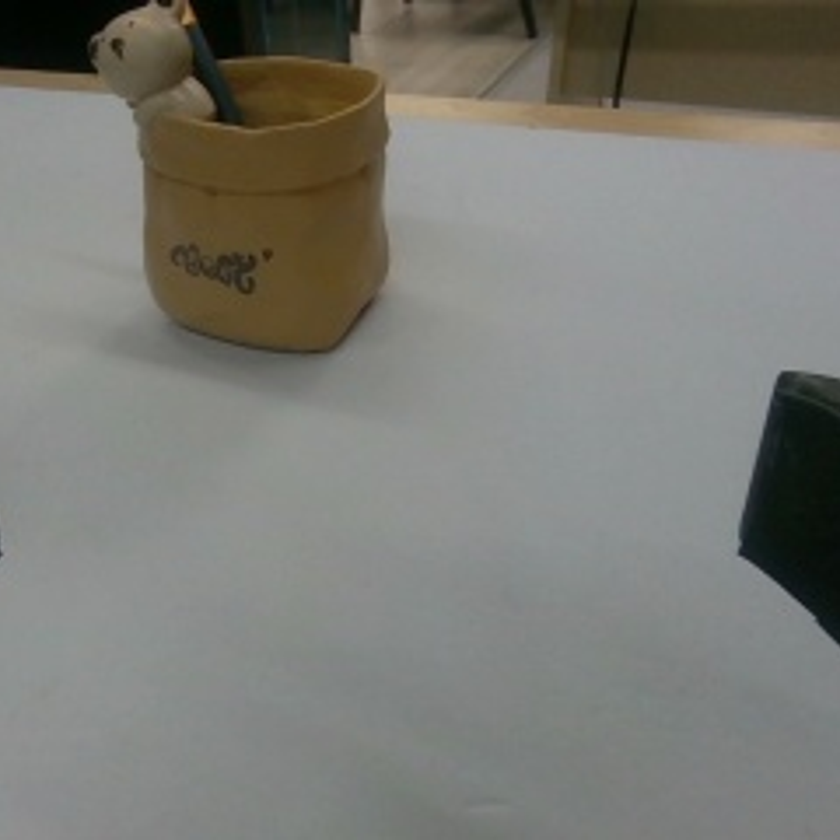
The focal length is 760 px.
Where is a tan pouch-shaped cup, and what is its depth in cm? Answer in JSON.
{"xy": [267, 229], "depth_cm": 22.8}
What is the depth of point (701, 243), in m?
0.29
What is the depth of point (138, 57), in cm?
21.4
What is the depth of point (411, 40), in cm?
318.0
